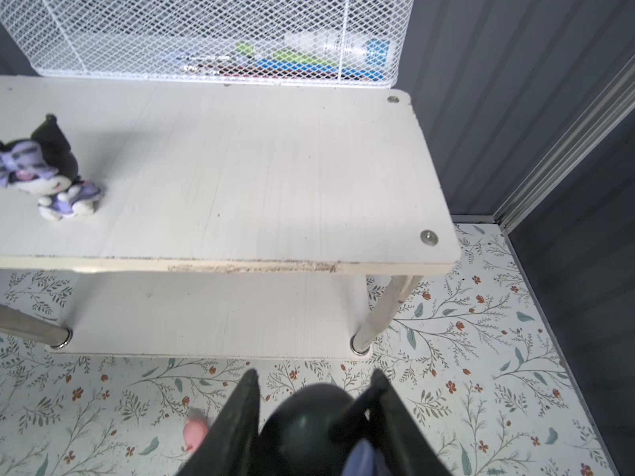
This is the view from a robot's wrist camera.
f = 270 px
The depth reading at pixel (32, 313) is 19.3 inches.
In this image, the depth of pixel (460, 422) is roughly 16.8 inches.
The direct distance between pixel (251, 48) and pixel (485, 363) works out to 22.6 inches.
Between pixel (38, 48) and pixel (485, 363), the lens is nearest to pixel (38, 48).
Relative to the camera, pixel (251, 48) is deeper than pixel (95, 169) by 3.1 inches.
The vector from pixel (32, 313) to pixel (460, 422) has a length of 30.2 inches.
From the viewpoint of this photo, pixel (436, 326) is 19.8 inches away.
